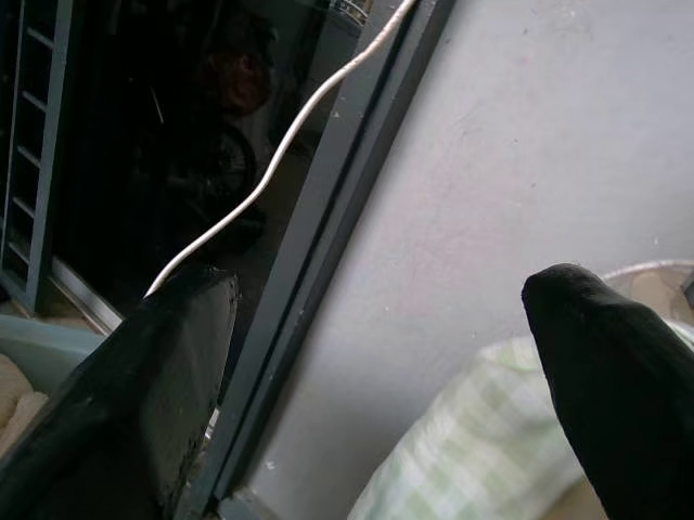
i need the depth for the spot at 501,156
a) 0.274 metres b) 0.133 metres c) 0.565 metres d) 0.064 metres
c)
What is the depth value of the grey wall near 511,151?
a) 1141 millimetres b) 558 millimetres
b)
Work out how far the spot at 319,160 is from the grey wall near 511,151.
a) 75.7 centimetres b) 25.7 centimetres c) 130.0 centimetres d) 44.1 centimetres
b)
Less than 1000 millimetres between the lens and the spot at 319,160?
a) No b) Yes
b)
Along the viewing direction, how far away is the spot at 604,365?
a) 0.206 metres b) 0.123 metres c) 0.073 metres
c)
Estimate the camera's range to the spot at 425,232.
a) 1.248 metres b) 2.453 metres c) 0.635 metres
c)
